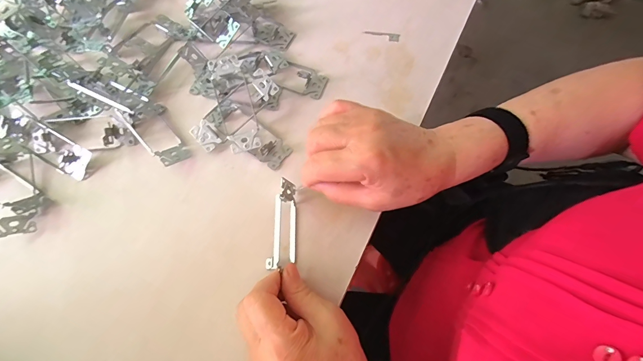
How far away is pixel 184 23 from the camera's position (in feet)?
1.316

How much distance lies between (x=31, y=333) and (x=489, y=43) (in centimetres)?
170.7

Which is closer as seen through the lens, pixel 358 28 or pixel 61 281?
pixel 61 281

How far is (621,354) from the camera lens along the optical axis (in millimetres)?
172

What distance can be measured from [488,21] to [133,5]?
4.764ft

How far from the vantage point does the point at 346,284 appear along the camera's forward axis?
0.314m

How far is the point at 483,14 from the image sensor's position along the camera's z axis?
136.6 cm

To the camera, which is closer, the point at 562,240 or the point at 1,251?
the point at 562,240

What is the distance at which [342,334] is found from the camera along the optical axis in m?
0.259

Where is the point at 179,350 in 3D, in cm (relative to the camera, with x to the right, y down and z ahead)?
(-13.2, 15.8, 29.5)

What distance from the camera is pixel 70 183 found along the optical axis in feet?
1.117

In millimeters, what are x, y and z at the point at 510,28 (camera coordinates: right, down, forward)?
(821, -657, 1375)

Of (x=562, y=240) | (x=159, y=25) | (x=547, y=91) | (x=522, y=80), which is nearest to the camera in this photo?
(x=562, y=240)

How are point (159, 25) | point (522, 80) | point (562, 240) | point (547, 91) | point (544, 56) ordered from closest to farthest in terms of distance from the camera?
point (562, 240) → point (547, 91) → point (159, 25) → point (522, 80) → point (544, 56)

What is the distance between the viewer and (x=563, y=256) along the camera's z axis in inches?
8.34

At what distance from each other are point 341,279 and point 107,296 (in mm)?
226

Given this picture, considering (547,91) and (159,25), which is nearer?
(547,91)

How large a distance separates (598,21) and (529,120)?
4.883 ft

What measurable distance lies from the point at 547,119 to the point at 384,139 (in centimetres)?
15.1

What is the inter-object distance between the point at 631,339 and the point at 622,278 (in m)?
0.032

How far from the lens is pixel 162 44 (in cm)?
39.4

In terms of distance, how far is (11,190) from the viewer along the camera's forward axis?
334mm

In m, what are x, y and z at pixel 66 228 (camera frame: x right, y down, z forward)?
(-0.261, 0.049, 0.326)
